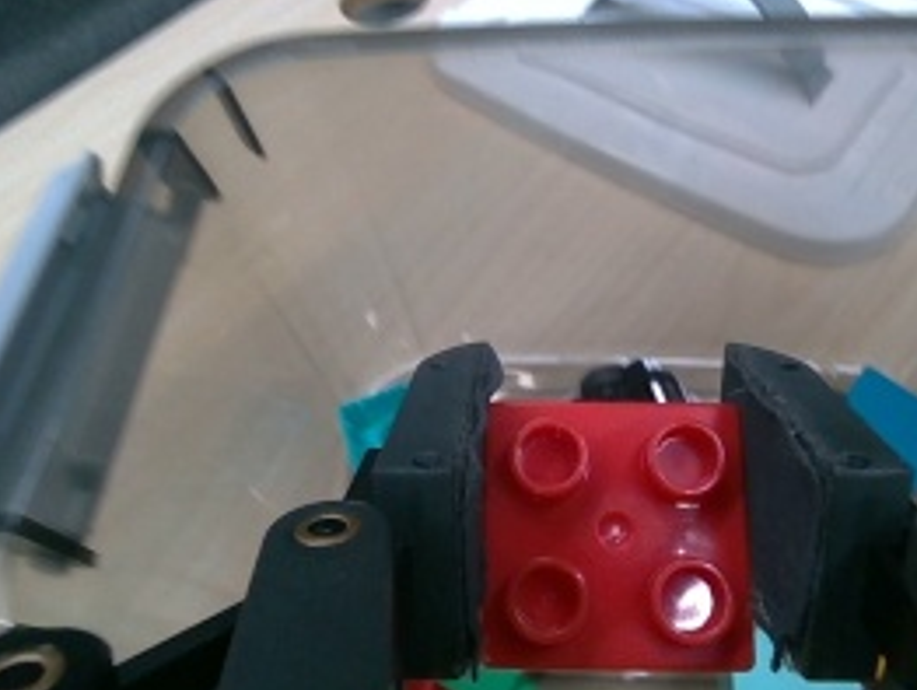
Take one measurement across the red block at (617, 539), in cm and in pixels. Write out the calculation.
Actual size ≈ 3.1 cm
Edges: (617, 404), (617, 667)
Size in pixels = 667 - 404 = 263 px
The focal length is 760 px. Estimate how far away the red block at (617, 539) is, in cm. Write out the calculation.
Depth = focal length * actual size / size in pixels = 760 * 3.1 / 263 = 9.0 cm
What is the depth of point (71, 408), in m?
0.145
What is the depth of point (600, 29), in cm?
18.3
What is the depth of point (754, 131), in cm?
20.5
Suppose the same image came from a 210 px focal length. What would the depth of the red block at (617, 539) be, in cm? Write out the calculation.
Depth = focal length * actual size / size in pixels = 210 * 3.1 / 263 = 2.5 cm
